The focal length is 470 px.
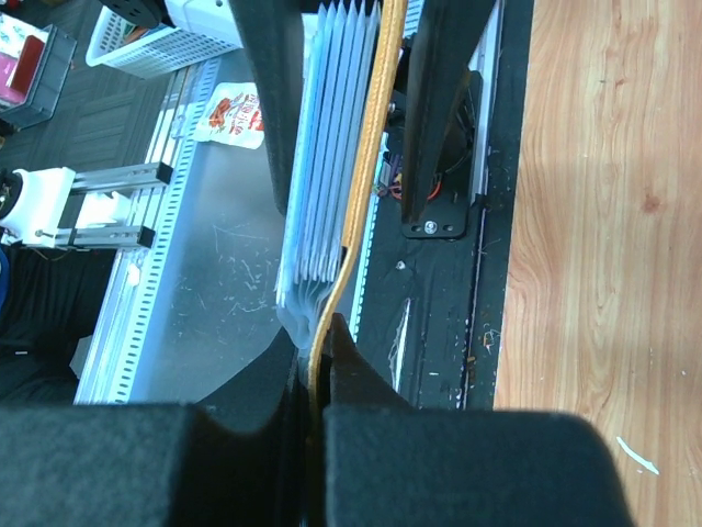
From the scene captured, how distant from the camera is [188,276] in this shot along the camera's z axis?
669 mm

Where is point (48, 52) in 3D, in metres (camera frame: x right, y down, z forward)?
(-1.947, -1.360, 2.952)

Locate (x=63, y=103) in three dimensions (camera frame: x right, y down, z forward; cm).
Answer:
(-181.8, -100.8, 290.2)

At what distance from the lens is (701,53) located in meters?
0.429

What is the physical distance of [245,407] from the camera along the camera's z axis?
2.93 inches

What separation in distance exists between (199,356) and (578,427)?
62.7 centimetres

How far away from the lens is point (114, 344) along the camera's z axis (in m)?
0.706

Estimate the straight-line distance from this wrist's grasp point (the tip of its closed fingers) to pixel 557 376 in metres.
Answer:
0.327

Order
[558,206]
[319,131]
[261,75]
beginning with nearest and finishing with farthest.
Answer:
[319,131] < [261,75] < [558,206]

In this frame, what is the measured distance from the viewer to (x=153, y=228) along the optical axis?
2.427ft

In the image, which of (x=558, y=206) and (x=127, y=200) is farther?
(x=127, y=200)

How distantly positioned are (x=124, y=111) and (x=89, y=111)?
380 millimetres

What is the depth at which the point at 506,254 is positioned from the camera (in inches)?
18.34

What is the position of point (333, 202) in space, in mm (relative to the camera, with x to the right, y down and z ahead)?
(-4, -14, 107)

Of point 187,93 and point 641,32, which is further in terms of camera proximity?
point 187,93

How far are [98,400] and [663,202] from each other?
74.5cm

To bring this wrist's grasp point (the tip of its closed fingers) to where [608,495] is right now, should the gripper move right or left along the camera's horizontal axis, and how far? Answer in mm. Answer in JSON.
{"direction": "right", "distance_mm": 27}

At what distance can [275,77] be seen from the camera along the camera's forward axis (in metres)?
0.126

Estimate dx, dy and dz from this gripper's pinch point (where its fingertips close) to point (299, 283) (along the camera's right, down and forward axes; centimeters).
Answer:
(-0.2, -1.4, -4.0)

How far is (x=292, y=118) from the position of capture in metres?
0.132

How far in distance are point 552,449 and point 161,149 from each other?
86.2 centimetres

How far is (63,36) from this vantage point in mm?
3032

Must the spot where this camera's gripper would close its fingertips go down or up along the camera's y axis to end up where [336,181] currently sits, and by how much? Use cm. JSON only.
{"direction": "up", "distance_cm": 3.7}

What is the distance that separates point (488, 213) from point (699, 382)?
227 millimetres

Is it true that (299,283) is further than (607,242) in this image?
No

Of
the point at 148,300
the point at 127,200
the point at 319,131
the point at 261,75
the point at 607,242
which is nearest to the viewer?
the point at 319,131

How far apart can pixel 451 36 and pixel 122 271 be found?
0.745 meters
